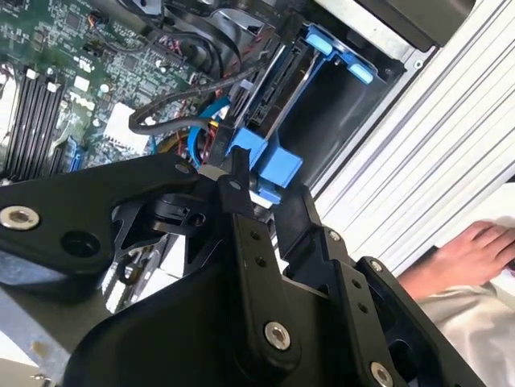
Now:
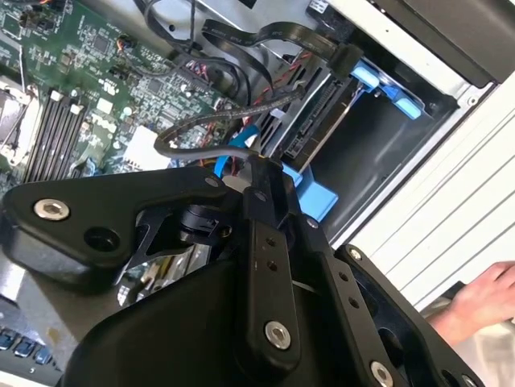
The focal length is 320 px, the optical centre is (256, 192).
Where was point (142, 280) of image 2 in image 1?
[130, 254]
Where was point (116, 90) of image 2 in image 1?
[91, 67]
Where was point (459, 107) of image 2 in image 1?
[406, 70]
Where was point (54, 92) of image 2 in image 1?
[29, 70]
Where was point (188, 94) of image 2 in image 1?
[163, 70]
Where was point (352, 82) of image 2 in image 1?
[308, 50]
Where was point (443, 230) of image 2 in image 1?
[416, 196]
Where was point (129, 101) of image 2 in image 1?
[106, 79]
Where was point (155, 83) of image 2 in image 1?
[130, 59]
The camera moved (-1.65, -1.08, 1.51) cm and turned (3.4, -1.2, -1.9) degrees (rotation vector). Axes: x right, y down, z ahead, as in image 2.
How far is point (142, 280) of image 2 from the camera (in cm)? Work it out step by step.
Same point in image 1: (130, 254)
Lens distortion: small
With the camera's turn undone = (130, 254) rotated by (-3.4, 1.2, 1.9) degrees = (134, 269)
Parallax in y = 269 - 280 = -11 px
Pixels from centre = 269 - 192 = 77 px
Depth = (focal length · move down - pixels from centre · move ahead) / parallax = (320 · (-1.08) - 77 · 1.51) / (-11) = (-345.6 - 116.27) / (-11) = -461.87 / (-11) = 42.0 cm
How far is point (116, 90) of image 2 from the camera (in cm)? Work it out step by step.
Same point in image 1: (91, 67)
Lens distortion: small
With the camera's turn undone = (91, 67) rotated by (-3.4, 1.2, 1.9) degrees = (107, 84)
Parallax in x = 107 - 116 = -9 px, too small to triangulate
Estimated depth ≈ 31.8 cm
